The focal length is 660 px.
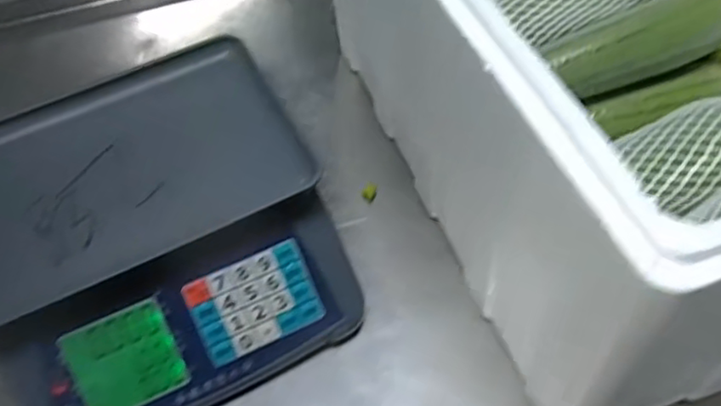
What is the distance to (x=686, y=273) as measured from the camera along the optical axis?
348 millimetres

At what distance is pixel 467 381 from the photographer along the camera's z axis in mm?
625

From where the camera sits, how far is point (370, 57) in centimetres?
77.1

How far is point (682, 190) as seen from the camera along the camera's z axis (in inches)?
22.44

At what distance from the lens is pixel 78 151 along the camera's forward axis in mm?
655

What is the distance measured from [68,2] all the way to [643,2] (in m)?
0.807

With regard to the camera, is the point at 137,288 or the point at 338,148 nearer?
the point at 137,288

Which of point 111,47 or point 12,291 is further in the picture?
point 111,47

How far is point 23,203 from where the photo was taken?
1.996ft

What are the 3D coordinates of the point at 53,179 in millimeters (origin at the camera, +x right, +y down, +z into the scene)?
(-298, -23, 627)

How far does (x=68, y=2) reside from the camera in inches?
39.02

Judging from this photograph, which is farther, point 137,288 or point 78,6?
point 78,6

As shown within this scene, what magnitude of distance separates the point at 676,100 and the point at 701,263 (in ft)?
1.112

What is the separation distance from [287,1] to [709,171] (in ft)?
2.165

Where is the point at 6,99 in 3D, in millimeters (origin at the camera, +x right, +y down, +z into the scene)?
(-546, -160, 998)

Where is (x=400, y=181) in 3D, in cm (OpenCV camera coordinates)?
(4.7, -2.6, 79.5)

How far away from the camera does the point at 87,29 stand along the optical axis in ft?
3.325

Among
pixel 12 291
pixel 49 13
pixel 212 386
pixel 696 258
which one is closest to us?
pixel 696 258

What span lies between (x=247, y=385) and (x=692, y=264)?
0.413 meters

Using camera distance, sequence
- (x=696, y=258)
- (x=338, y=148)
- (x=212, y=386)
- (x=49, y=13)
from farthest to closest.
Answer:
1. (x=49, y=13)
2. (x=338, y=148)
3. (x=212, y=386)
4. (x=696, y=258)

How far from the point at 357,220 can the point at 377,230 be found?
0.087 ft

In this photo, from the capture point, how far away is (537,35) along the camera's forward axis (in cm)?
62.6

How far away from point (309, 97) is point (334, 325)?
350 mm
